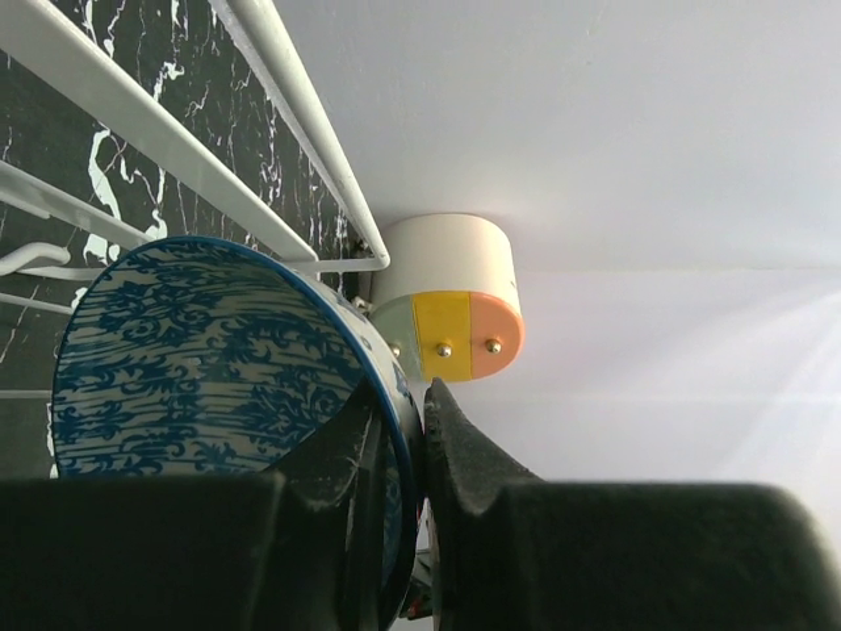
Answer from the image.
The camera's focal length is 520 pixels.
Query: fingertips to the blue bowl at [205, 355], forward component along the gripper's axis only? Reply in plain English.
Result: I'd say 0.017 metres.
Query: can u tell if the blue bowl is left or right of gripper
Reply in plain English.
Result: That's left.
